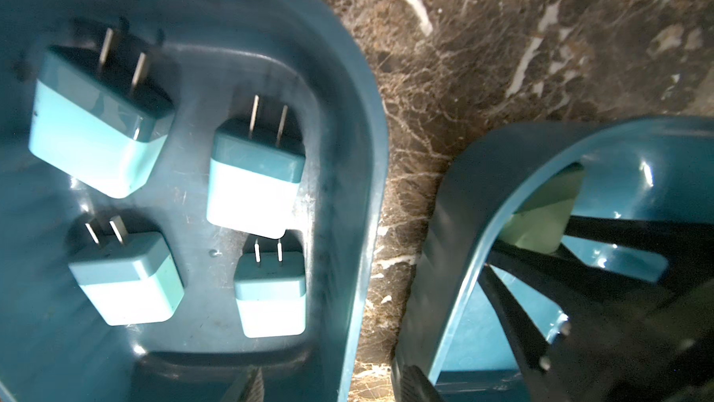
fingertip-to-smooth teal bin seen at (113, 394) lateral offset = left 14 cm
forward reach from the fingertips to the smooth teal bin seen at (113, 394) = 5 cm
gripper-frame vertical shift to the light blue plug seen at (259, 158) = up 6 cm
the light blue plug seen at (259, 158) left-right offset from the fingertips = left 3 cm
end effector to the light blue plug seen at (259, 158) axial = 5 cm
